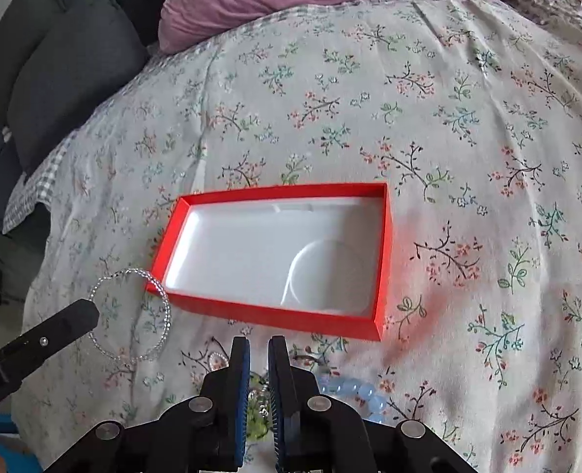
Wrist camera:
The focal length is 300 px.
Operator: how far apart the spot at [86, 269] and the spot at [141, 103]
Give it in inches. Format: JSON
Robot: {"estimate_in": 12.0}
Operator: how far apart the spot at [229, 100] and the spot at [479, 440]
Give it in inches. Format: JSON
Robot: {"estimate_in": 16.8}
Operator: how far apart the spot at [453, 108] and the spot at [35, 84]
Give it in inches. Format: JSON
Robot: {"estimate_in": 40.4}
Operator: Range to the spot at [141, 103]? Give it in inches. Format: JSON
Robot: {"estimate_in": 18.1}
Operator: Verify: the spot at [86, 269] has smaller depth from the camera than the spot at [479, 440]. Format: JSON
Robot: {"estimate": false}
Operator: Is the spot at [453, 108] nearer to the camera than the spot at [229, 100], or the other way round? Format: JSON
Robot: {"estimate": "spot at [453, 108]"}
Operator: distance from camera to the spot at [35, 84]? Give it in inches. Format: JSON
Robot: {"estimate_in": 22.9}
